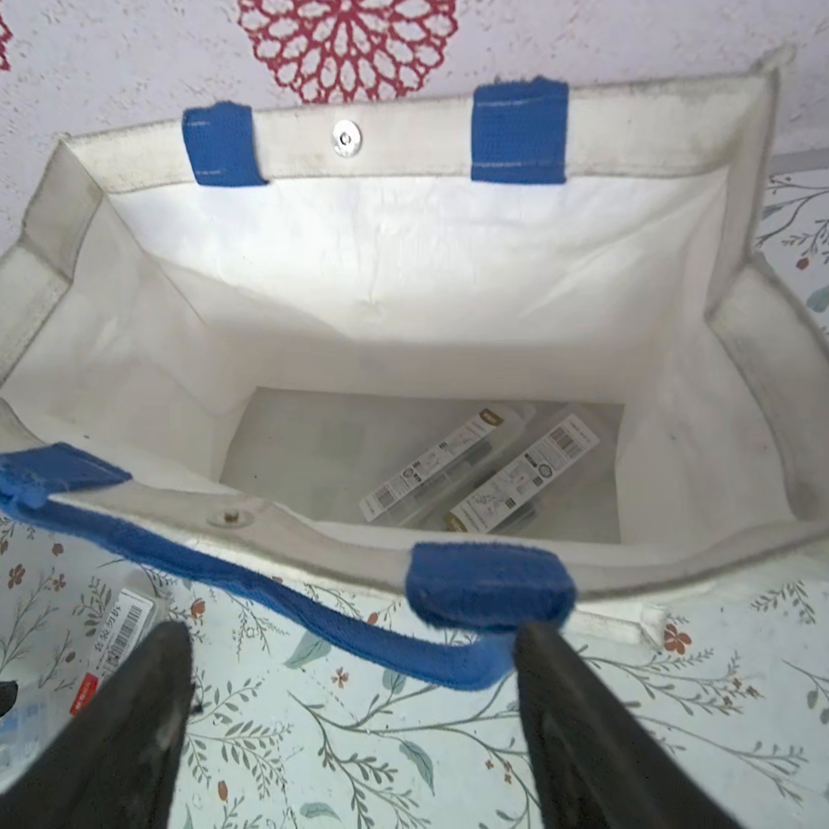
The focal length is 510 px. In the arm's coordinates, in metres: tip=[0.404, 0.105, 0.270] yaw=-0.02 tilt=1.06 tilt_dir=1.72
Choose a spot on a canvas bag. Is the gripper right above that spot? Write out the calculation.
Canvas bag: pixel (420, 276)
Where the gripper would land: (474, 697)
Error right in the picture ≈ 0.006 m (measured in the arm's xy plane; from this camera angle, the point appears left of the landing spot)
Error up in the picture ≈ 0.164 m
Picture right, in the arm's axes = (cos(yaw), sin(yaw)) = (cos(-0.02), sin(-0.02)) = (1.000, -0.020)
Picture up, in the arm's axes = (-sin(yaw), cos(yaw)) = (0.020, 1.000)
Move = error right × picture right + error up × picture up = 0.006 × (1.000, -0.020) + 0.164 × (0.020, 1.000) = (0.009, 0.164) m
Target = tip + move = (0.404, 0.105) + (0.009, 0.164) = (0.413, 0.269) m
Length of the move = √(0.009² + 0.164²) = 0.164 m
Lined up (within 0.02 m)? 0.164 ≥ 0.02, so no
